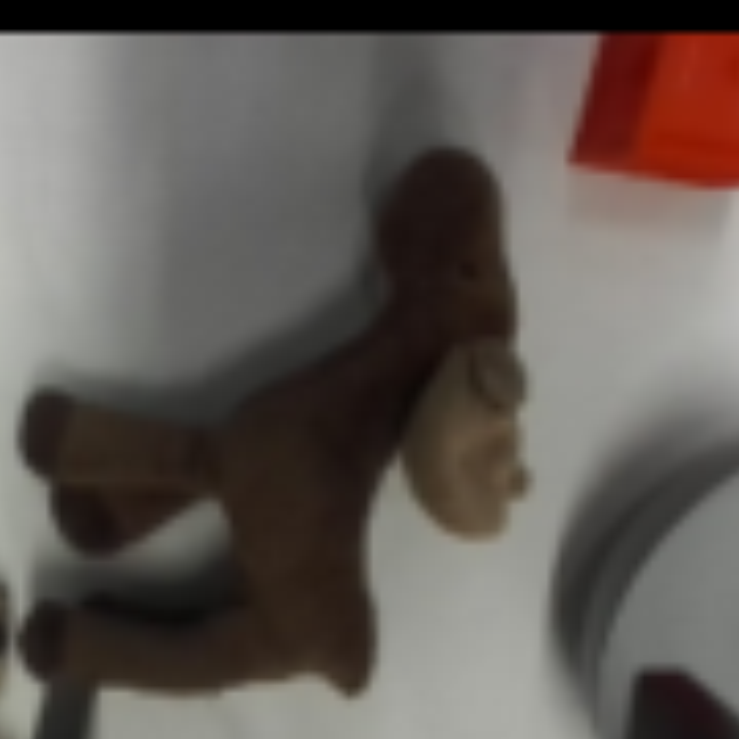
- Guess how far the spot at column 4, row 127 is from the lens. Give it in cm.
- 35.9 centimetres
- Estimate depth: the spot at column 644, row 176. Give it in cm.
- 39.7 centimetres
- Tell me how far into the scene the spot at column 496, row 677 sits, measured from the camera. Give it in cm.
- 41.1 centimetres
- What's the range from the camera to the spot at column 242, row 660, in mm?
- 351 millimetres
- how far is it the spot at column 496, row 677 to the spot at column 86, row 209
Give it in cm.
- 24.7 centimetres
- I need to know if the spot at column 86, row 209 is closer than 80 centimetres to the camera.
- yes
